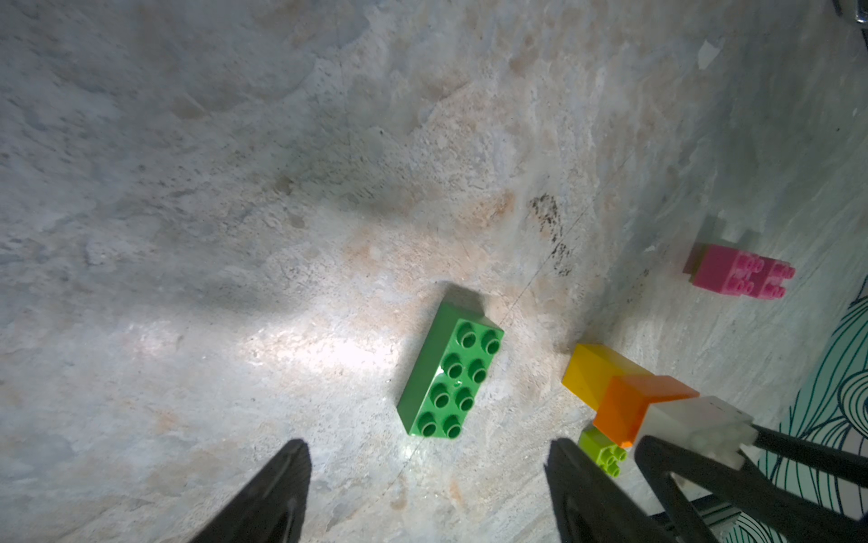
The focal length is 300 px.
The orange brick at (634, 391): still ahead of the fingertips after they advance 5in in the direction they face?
No.
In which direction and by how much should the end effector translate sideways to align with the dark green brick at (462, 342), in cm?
1.6cm right.
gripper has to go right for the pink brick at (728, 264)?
Yes.
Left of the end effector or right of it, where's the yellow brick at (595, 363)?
Right.
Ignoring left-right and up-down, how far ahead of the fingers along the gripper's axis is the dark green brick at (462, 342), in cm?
5.5cm.
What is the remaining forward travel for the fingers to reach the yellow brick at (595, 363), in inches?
3.8in.
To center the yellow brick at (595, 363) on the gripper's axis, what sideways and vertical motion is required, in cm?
11.2cm right; 5.2cm down.
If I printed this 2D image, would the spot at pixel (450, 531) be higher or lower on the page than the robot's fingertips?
Lower.
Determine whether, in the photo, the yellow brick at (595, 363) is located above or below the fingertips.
Above.
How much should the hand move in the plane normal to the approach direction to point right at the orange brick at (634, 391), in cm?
11.5cm right; 4.1cm down.
